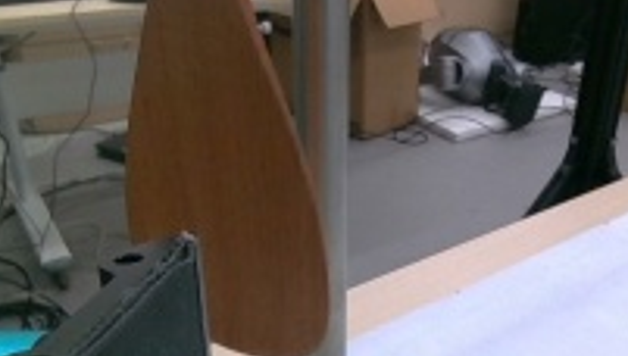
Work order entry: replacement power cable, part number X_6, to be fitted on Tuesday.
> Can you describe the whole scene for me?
A flat brown wooden piece with a rounded lower end fills much of the view, close to the camera, with a dark angular object at the lower left. Beside it is a light wood-edged table with a pale surface. Behind are a grey floor, loose cables, a cardboard box and a silver-grey machine.
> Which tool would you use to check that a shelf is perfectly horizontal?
A spirit level
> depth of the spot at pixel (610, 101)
1.51 m.
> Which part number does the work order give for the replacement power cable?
The part number is X_6.
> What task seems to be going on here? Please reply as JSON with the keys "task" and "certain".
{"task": "possibly handling a flat wooden tool beside a table", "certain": false}
